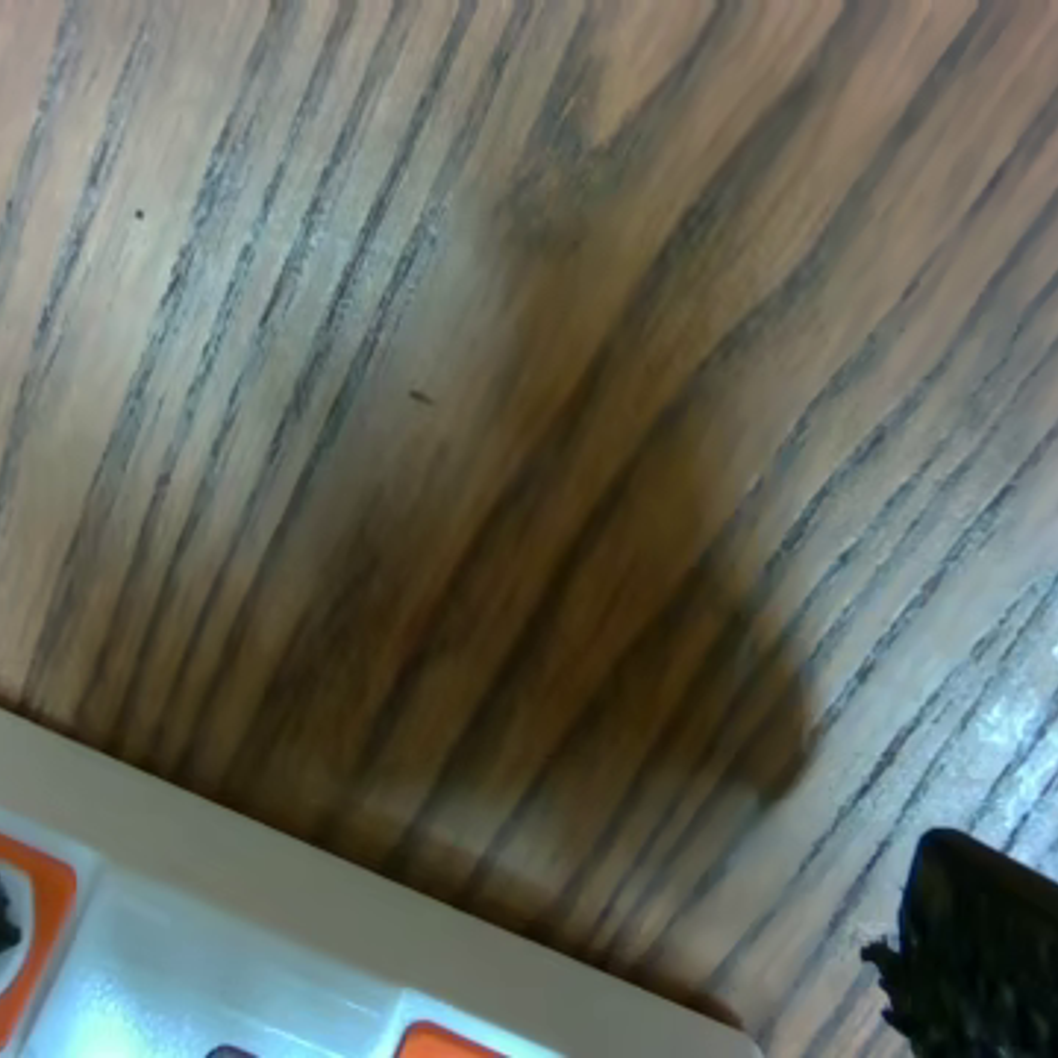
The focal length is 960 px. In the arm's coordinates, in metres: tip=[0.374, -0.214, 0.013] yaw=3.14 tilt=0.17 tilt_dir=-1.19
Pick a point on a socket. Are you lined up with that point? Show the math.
Socket: at (192, 886)
Spot straight below the gripper: (455, 760)
Error right in the image ≈ -0.028 m
Error up in the image ≈ -0.007 m
Image right, in the arm's axes = (cos(yaw), sin(yaw)) = (cos(3.14), sin(3.14)) = (-1.000, 0.002)
Image up, in the arm's axes = (-sin(yaw), cos(yaw)) = (-0.002, -1.000)
Move = error right × image right + error up × image up = -0.028 × (-1.000, 0.002) + (-0.007) × (-0.002, -1.000) = (0.028, 0.007) m
Target = tip + move = (0.374, -0.214) + (0.028, 0.007) = (0.402, -0.207) m
Distance to move = √(0.028² + 0.007²) = 0.029 m
Lined up (within 0.02 m)? 0.029 ≥ 0.02, so no
